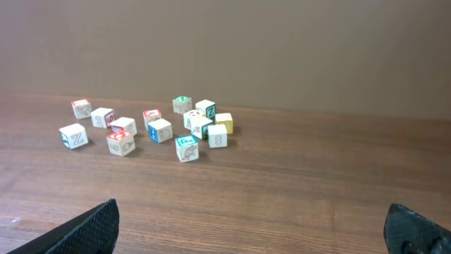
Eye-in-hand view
Prompt: Pick the farther one: the green-faced cube at x=206, y=106 or the letter cube at x=187, y=146.
Response: green-faced cube

Prompt: Can you tell whether the letter cube at x=187, y=146 is broader than 7cm? True or false?
Response: False.

